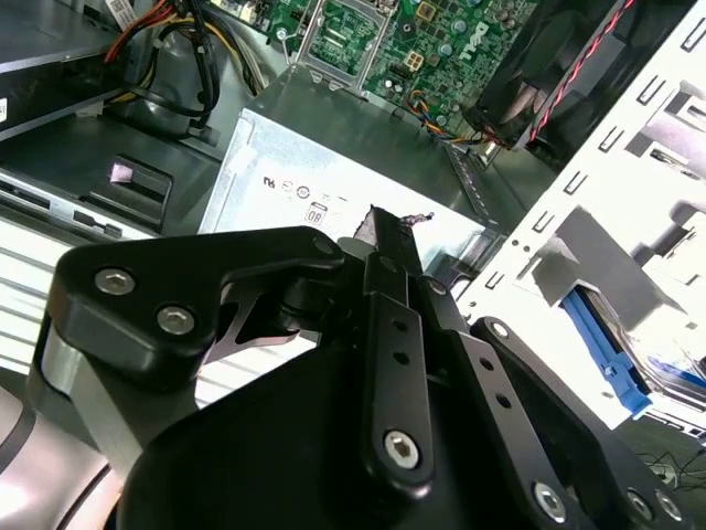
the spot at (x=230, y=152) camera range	20.6 centimetres
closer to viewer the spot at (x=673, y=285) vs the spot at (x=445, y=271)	The spot at (x=445, y=271)
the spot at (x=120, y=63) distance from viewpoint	30.6 centimetres
